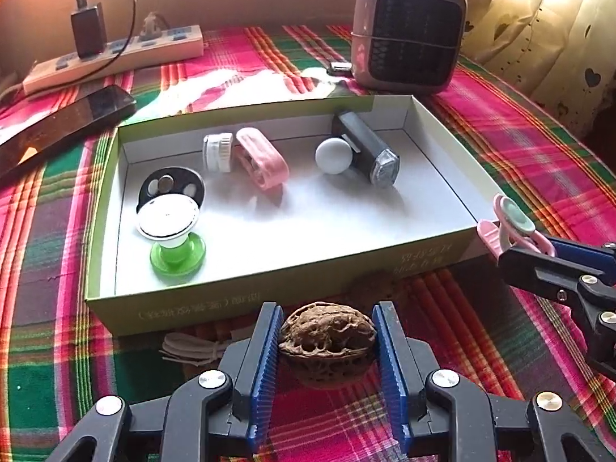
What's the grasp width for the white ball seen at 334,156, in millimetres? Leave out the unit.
28

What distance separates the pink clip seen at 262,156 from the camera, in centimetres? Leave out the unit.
22

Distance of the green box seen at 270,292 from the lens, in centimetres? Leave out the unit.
16

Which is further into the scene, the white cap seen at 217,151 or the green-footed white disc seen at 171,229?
white cap

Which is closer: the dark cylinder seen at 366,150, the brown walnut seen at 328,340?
brown walnut

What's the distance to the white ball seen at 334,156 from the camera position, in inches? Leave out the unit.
9

